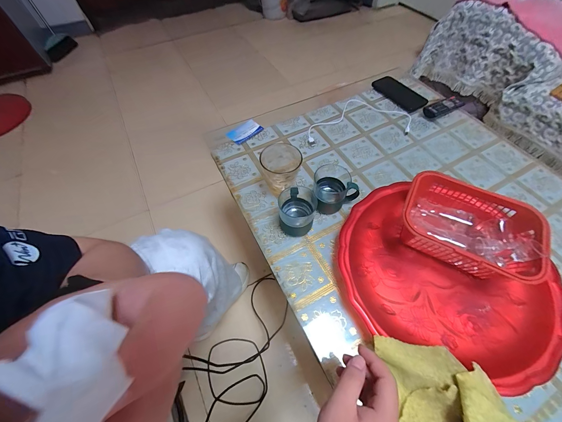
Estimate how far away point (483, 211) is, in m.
0.392
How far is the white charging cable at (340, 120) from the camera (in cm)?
67.9
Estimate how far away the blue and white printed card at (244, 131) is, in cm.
66.0
